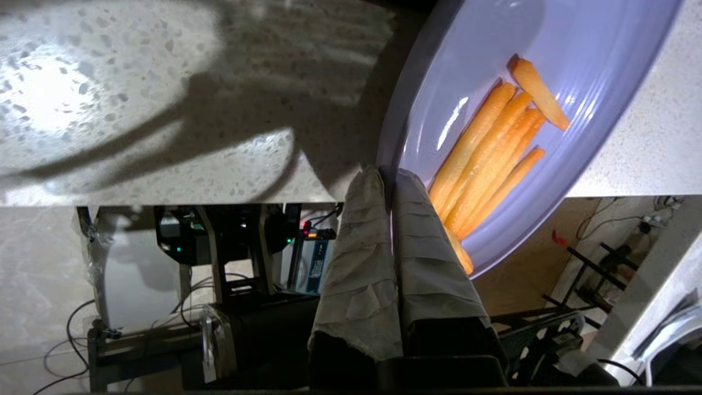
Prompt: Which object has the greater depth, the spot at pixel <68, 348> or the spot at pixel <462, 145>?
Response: the spot at pixel <68, 348>

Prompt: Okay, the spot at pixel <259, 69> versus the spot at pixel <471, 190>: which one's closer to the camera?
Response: the spot at pixel <259, 69>

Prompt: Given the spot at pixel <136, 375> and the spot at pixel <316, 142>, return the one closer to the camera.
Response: the spot at pixel <316, 142>

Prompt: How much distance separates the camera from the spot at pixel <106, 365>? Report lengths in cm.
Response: 104.9 cm

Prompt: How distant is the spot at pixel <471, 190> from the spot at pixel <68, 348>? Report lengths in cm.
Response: 133.6 cm

